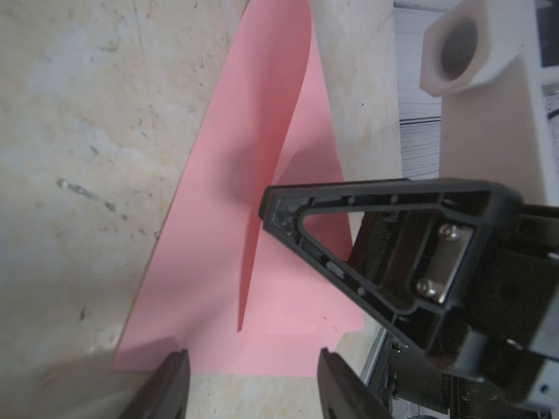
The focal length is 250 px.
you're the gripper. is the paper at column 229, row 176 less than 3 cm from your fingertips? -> No.
